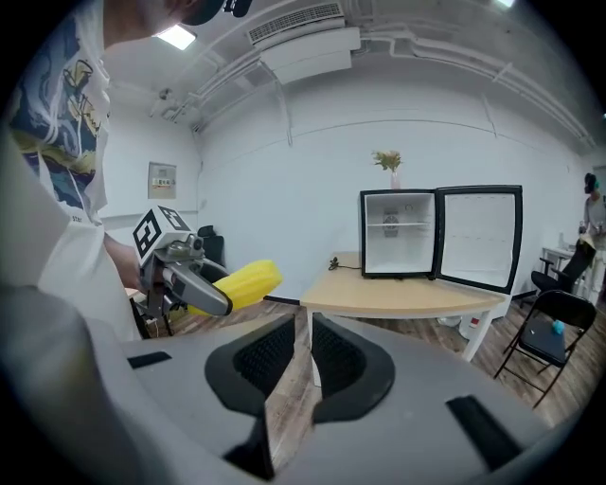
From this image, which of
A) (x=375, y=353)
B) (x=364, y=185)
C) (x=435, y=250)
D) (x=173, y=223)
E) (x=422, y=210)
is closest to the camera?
(x=375, y=353)

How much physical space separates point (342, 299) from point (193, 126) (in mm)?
3329

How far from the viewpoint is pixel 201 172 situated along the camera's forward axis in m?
2.078

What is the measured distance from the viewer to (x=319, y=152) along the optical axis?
1.405 meters

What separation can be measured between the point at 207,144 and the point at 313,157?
2.016 metres

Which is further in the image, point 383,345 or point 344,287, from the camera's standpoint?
point 344,287

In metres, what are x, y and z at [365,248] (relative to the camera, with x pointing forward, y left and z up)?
(0.725, -0.330, -0.035)

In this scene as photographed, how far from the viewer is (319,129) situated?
4.427 feet

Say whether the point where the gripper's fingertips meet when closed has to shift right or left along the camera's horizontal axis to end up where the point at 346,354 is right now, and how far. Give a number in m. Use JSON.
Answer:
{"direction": "right", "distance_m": 0.030}

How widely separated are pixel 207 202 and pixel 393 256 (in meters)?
2.674

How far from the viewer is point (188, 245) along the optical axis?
0.185 meters

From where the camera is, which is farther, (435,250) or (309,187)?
(309,187)

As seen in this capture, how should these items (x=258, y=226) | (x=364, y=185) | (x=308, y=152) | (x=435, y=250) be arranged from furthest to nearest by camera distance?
(x=258, y=226), (x=308, y=152), (x=364, y=185), (x=435, y=250)

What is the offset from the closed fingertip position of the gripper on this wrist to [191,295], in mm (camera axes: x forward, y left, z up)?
(31, 125, -9)

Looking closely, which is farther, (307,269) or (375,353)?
(307,269)

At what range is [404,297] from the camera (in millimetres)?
531

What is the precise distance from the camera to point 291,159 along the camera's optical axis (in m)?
1.526

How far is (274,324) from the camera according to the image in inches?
3.34

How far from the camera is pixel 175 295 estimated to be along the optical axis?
0.137 m

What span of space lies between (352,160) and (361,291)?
1277mm

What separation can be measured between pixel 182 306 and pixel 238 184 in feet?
6.719

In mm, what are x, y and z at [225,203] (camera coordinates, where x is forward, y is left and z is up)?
(1979, 1182, 592)

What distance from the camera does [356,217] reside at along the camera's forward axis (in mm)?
1401

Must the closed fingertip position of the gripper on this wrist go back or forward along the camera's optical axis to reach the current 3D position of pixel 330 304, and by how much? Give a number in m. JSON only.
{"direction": "forward", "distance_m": 0.462}

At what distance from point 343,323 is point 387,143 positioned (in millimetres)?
1691

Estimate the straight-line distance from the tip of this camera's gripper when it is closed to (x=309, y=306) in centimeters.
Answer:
54.7

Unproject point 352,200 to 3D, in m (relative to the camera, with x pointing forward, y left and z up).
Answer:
(1.384, -0.498, 0.426)
